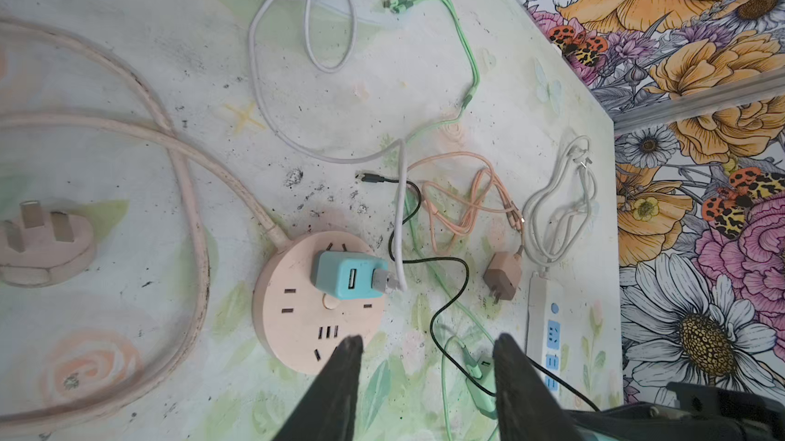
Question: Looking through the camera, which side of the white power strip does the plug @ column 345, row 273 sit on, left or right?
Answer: left

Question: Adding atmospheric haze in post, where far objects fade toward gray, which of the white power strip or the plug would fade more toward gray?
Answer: the white power strip

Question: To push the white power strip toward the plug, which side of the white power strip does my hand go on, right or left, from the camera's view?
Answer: right

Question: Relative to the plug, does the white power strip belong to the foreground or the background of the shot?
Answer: the background

